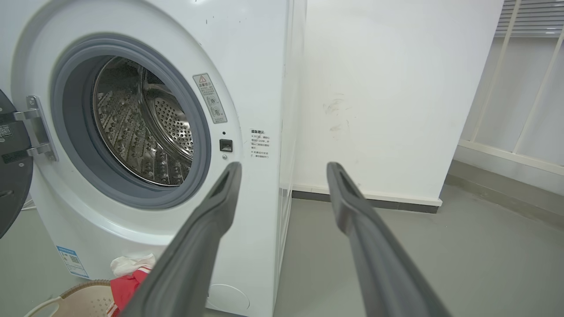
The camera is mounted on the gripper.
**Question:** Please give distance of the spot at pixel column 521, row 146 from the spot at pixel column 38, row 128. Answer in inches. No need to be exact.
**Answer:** Just about 77 in.

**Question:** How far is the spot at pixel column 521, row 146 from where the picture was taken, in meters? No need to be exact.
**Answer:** 1.14 m or so.

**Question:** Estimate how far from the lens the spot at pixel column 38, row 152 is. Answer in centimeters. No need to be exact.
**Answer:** It's roughly 44 cm from the lens.

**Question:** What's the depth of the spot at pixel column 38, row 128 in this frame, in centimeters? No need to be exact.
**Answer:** Approximately 44 cm.

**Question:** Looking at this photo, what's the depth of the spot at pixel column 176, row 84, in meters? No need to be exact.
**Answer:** Roughly 0.36 m from the viewpoint.

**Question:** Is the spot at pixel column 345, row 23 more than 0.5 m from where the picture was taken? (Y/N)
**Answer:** Y

